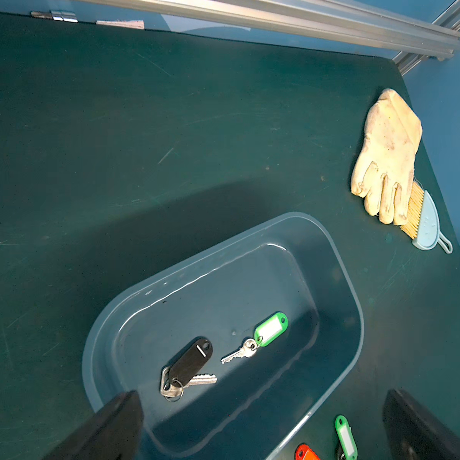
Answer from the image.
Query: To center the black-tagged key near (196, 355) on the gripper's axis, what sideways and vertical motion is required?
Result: left: 64 millimeters, down: 114 millimeters
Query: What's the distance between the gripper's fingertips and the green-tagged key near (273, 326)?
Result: about 202 millimeters
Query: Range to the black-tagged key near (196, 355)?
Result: about 247 millimeters
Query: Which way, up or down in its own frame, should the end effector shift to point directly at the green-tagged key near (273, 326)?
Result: down
